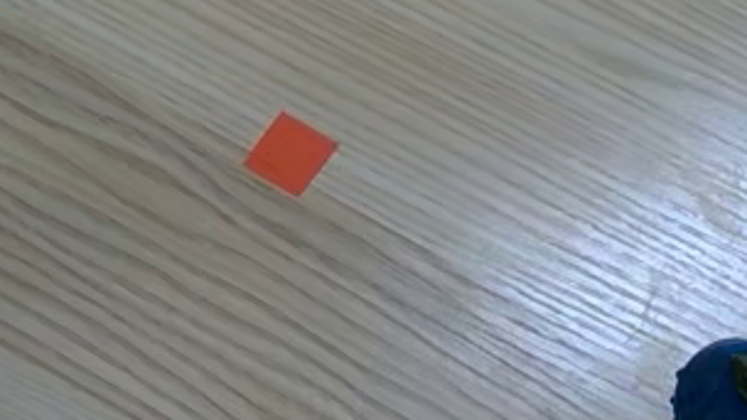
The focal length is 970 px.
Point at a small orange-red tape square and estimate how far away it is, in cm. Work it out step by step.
Position in the image: (291, 153)
Edge pixels: (269, 181), (311, 127)
Size in the image = √((311 - 269)² + (181 - 127)²) = 68 px
Actual size ≈ 2.0 cm
Depth = focal length × actual size / size in the image = 970 × 2.0 / 68 = 28.5 cm
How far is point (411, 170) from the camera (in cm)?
27.6
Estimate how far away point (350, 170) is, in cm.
27.5
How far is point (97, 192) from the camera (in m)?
0.269
